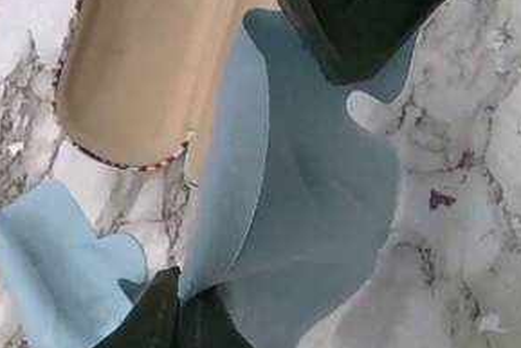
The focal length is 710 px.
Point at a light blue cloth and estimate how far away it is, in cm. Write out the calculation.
Position in the image: (74, 282)
Opposite edges: (13, 300), (119, 235)
Span in the image = √((119 - 13)² + (300 - 235)²) = 124 px
Real span ≈ 5.1 cm
Distance from the camera = focal length × real span / span in the image = 710 × 5.1 / 124 = 29.2 cm
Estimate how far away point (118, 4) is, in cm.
28.8
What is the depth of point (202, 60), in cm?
29.8
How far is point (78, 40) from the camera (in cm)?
27.3
